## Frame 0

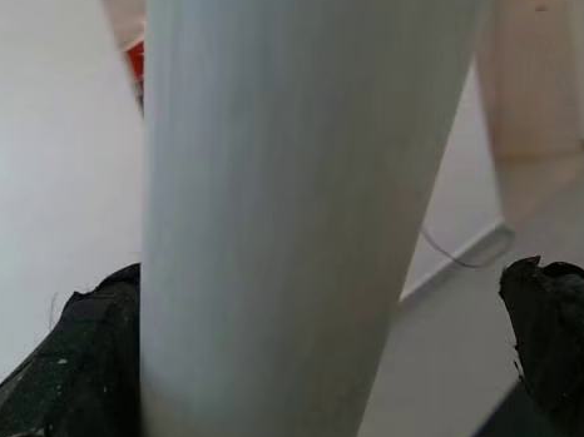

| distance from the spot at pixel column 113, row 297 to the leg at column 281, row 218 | 38 mm. |
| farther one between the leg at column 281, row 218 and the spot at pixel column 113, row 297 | The spot at pixel column 113, row 297. |
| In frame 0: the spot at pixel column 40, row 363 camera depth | 66 mm. |
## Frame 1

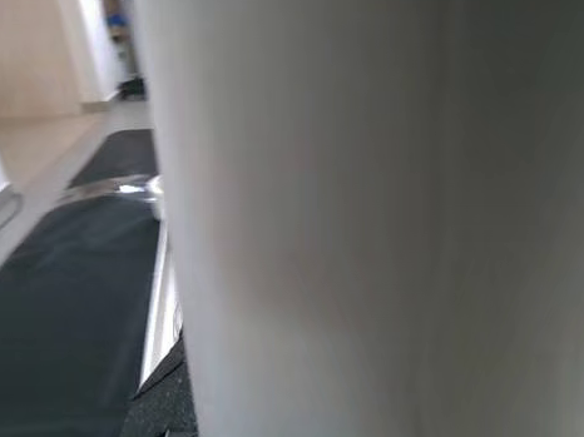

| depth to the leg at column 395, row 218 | 48 mm. |
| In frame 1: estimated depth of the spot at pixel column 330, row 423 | 58 mm. |
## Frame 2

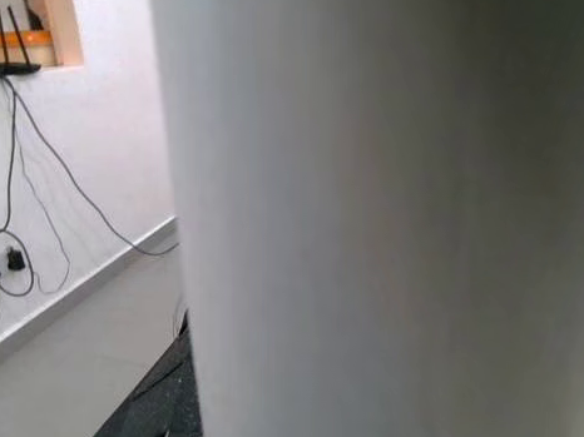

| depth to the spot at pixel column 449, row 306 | 49 mm. |
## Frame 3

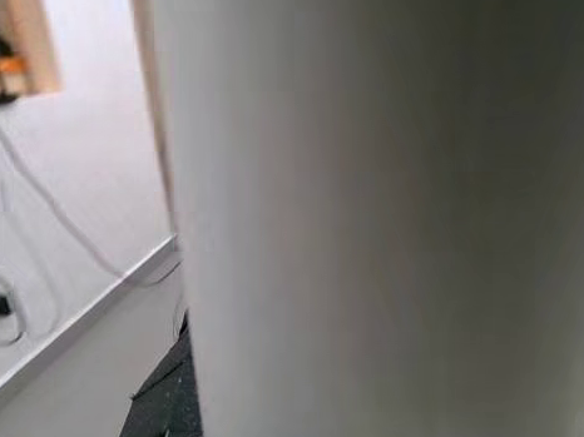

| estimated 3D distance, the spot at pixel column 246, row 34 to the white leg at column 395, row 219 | 22 mm. |
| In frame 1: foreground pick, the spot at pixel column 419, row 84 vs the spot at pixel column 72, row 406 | The spot at pixel column 419, row 84. |
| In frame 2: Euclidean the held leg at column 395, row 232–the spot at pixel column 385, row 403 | 20 mm. |
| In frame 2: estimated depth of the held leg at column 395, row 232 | 47 mm. |
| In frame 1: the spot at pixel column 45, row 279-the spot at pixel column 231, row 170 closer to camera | The spot at pixel column 231, row 170. |
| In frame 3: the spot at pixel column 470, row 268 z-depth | 47 mm. |
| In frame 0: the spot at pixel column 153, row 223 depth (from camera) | 62 mm. |
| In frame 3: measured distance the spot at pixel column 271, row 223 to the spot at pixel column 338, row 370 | 17 mm. |
